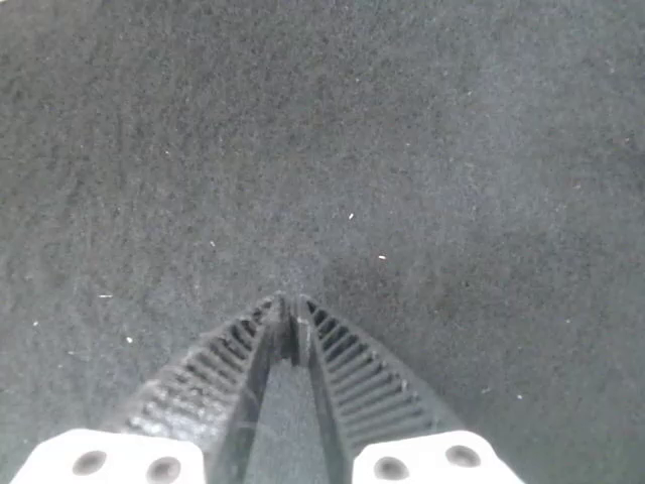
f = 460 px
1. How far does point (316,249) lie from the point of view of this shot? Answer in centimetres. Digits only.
14.0
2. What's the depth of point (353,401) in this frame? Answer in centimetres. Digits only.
9.4
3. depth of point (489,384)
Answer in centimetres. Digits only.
13.8
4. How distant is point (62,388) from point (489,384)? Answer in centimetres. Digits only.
13.3
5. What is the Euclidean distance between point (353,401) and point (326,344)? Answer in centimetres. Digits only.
1.9
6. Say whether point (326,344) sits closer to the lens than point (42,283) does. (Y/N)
Y
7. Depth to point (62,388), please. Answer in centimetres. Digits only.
14.7
